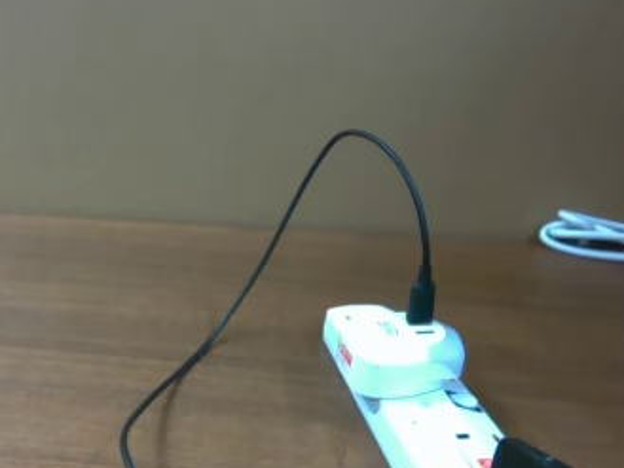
the spot at column 583, row 389 distance to camera (centimeters) = 45
the spot at column 186, row 376 distance to camera (centimeters) = 40
the spot at column 63, row 31 distance to camera (centimeters) = 54
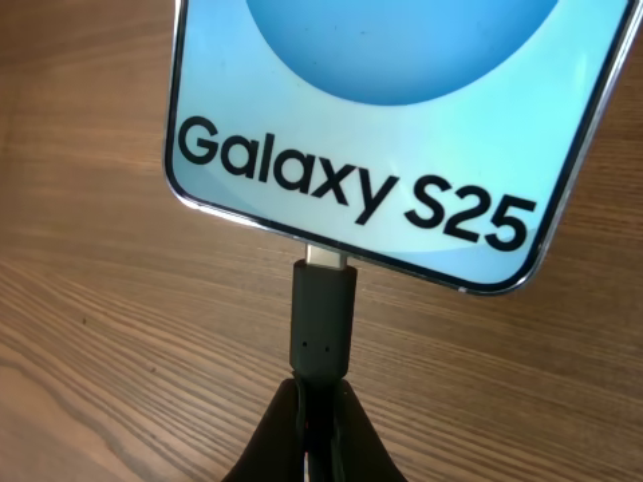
the spot at column 351, row 434 distance to camera (centimeters) = 7
the spot at column 464, row 204 distance to camera (centimeters) = 7
the spot at column 38, row 101 distance to camera (centimeters) = 50
